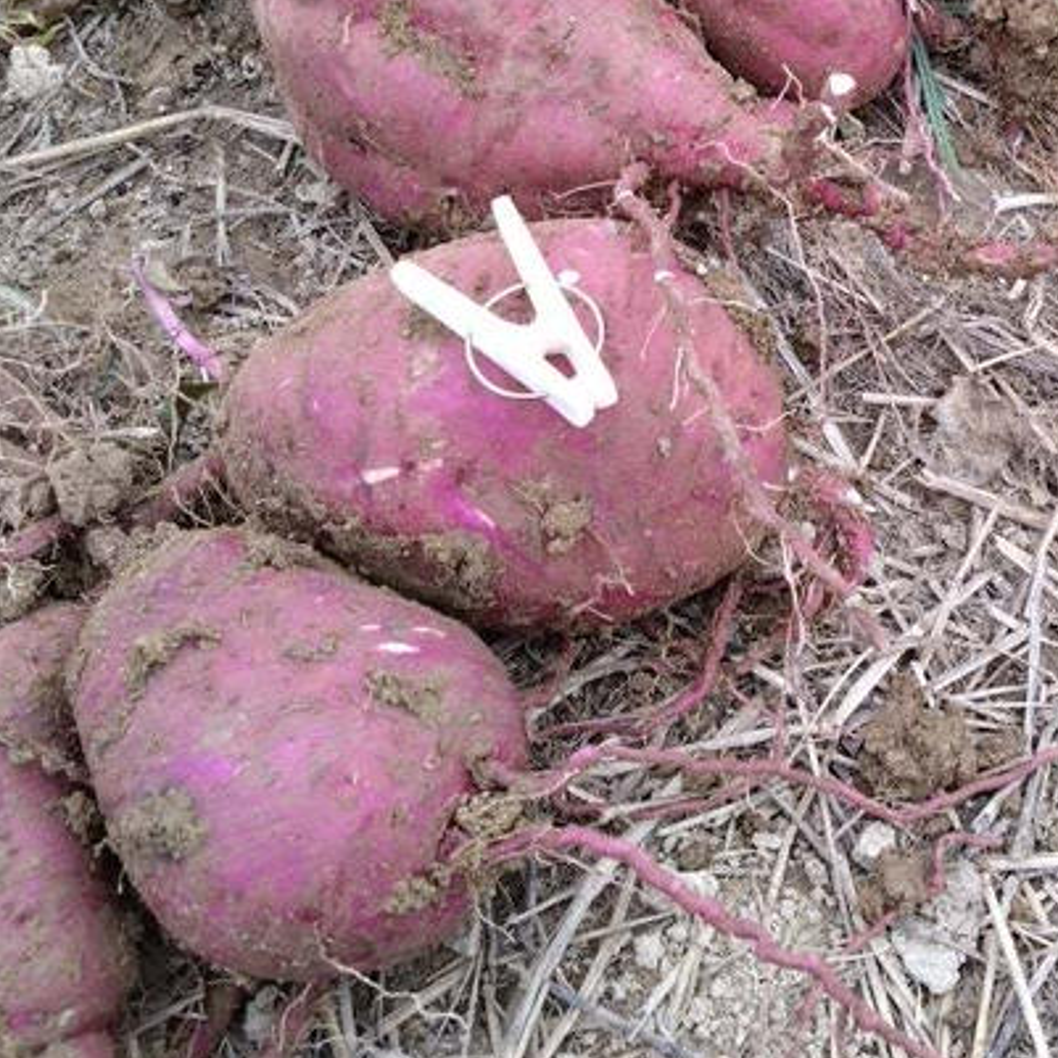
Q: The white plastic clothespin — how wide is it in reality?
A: about 4.0 centimeters
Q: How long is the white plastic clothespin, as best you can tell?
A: about 7.3 centimeters
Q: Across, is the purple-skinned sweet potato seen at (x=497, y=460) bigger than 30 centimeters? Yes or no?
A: no
